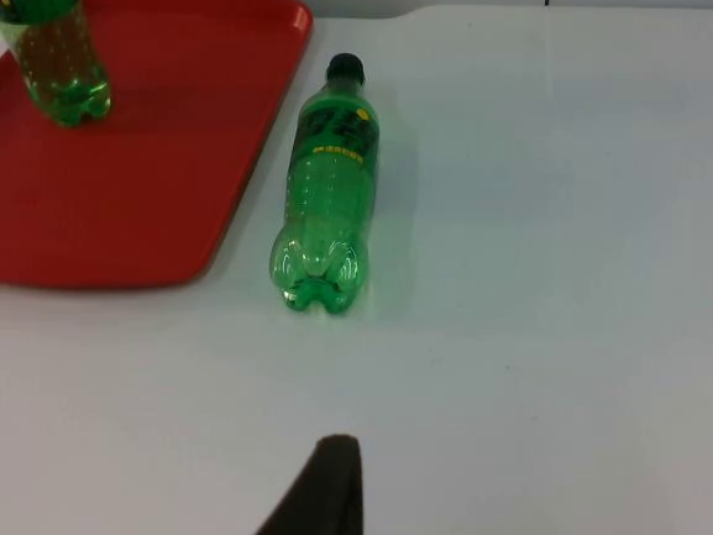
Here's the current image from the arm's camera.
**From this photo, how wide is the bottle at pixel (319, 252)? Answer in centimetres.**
6.0 centimetres.

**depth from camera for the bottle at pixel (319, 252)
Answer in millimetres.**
463 millimetres.

